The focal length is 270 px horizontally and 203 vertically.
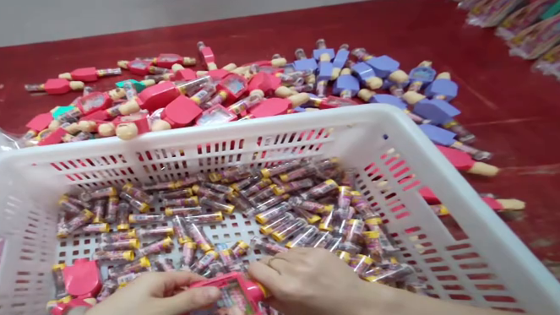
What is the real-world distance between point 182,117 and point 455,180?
1.223 ft

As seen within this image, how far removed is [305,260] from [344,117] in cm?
30.2

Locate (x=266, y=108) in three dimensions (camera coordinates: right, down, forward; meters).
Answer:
(-0.032, -0.116, 0.530)

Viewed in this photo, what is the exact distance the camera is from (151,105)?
456 millimetres

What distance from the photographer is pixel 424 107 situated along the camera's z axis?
739mm

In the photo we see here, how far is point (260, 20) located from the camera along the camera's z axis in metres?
1.01

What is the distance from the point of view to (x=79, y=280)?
17.34 inches

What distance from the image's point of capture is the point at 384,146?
19.17 inches

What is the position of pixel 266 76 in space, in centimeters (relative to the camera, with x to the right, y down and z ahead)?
(-4.0, -23.0, 64.5)

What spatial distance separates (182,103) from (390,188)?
37.1 cm

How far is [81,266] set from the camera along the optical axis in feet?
1.49

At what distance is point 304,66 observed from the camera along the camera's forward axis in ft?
2.68

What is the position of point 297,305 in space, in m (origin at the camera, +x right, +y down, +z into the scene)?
(0.016, 0.161, 0.218)

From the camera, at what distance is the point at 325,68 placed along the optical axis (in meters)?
0.78

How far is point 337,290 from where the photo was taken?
23.2 cm
